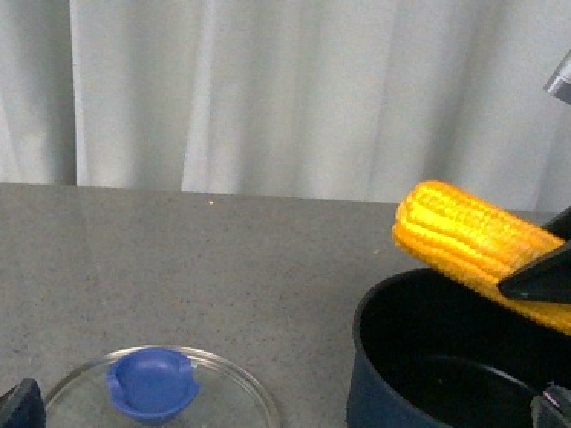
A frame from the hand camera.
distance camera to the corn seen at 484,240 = 13.1 inches
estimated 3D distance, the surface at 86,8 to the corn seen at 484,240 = 18.8 inches
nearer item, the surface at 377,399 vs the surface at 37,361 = the surface at 377,399
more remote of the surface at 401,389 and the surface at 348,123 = the surface at 348,123
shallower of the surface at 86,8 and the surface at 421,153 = the surface at 86,8
